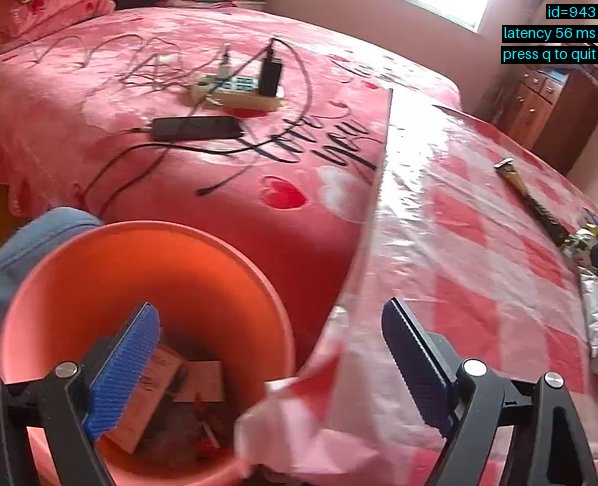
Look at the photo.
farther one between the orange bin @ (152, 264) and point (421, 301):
orange bin @ (152, 264)
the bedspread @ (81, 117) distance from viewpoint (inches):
15.1
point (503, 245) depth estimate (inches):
9.4
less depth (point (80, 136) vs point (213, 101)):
point (80, 136)
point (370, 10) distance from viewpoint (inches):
81.7
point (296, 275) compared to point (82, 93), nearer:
point (296, 275)
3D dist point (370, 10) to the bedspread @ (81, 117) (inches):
103.7
